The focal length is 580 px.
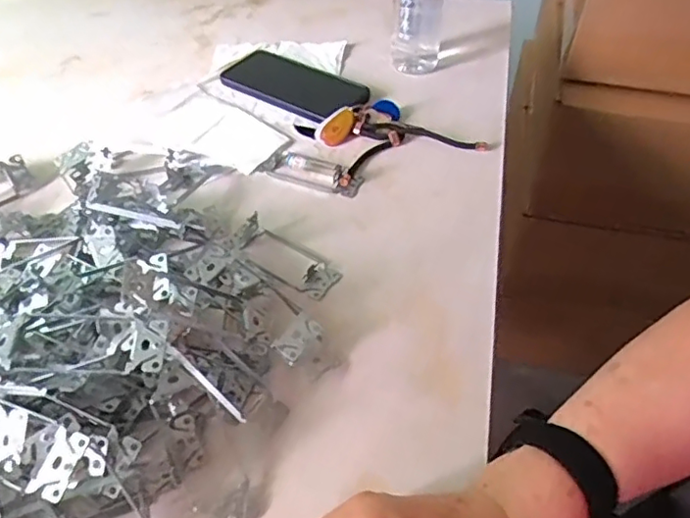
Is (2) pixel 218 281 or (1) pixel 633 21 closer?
(2) pixel 218 281

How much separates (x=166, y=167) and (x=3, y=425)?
276 millimetres

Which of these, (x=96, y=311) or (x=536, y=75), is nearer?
(x=96, y=311)

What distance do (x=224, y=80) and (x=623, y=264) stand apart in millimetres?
697

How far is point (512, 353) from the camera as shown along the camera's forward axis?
3.921 feet

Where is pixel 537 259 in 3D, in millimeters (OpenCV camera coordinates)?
(329, 1, 999)

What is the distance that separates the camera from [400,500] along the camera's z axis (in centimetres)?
29.6

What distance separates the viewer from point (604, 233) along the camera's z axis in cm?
92.8

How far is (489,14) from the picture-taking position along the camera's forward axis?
0.81 metres

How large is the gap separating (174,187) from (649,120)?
23.95 inches

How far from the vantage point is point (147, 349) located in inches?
13.95

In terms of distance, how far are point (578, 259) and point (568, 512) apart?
2.434 feet

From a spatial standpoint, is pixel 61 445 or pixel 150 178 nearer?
pixel 61 445

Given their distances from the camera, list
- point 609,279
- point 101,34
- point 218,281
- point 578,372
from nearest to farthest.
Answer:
point 218,281, point 101,34, point 609,279, point 578,372

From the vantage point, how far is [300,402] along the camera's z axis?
400 millimetres

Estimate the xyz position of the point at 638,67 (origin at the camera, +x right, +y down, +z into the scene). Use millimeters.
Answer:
(389, -254, 769)

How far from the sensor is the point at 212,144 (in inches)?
23.07

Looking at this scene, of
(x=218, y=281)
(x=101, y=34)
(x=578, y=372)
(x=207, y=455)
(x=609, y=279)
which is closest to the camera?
(x=207, y=455)

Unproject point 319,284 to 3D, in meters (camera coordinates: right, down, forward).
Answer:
(-0.021, 0.020, 0.468)

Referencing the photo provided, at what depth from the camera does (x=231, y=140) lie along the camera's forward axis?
0.59 meters

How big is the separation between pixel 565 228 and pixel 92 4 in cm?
78.1

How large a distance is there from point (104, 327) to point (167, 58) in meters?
0.45

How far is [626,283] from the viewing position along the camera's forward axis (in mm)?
978
